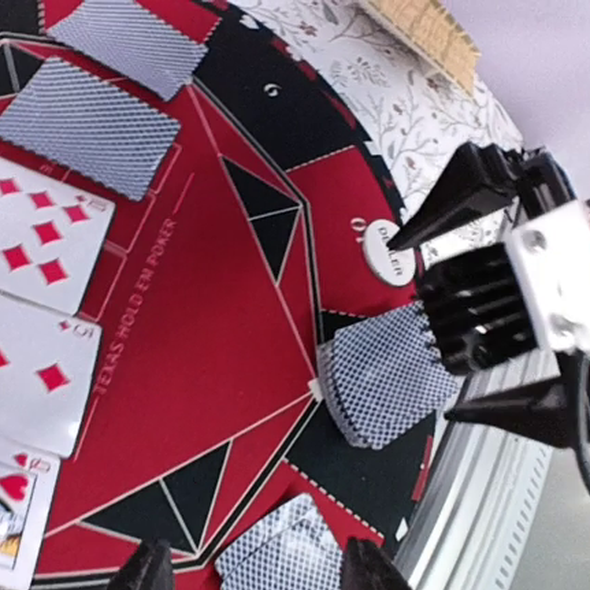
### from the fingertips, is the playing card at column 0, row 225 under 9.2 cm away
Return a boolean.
false

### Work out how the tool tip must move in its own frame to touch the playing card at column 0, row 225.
left: 11.2 cm, then up: 4.8 cm, then forward: 11.7 cm

